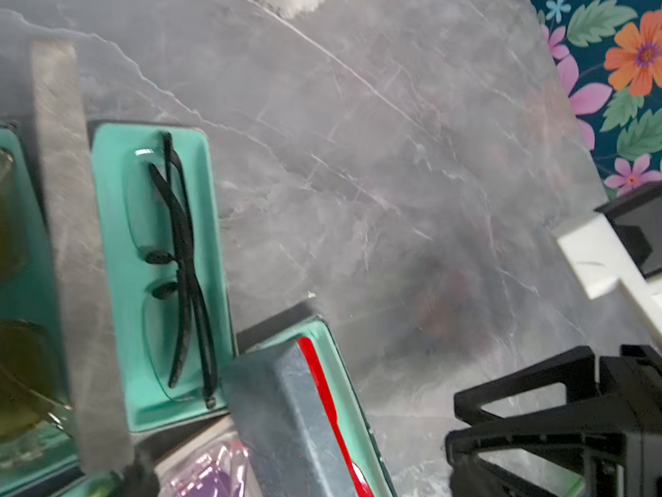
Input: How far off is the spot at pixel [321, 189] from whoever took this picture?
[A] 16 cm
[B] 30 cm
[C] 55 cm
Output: B
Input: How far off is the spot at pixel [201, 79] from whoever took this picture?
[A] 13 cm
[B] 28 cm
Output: B
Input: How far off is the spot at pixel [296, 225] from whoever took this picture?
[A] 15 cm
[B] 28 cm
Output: B
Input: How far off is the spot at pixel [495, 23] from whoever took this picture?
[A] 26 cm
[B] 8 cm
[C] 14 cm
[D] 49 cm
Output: D
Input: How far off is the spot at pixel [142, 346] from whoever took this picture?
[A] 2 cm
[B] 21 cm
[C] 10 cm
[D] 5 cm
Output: B
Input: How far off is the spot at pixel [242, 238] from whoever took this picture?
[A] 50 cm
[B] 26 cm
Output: B
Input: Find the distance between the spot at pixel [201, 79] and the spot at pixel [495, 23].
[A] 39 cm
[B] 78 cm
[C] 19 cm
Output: A
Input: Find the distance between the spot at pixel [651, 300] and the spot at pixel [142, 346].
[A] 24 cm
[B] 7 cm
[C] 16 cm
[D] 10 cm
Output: A
